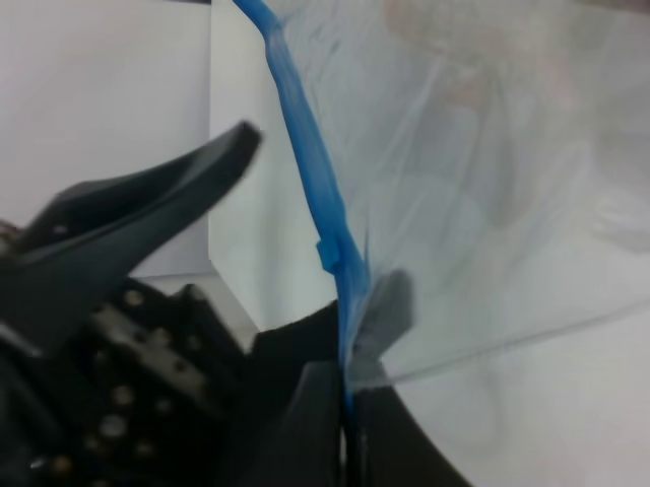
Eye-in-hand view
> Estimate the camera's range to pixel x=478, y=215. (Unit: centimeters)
approximately 31.3 centimeters
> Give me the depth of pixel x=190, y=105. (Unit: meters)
approximately 0.802 meters
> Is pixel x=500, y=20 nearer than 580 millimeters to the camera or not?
yes
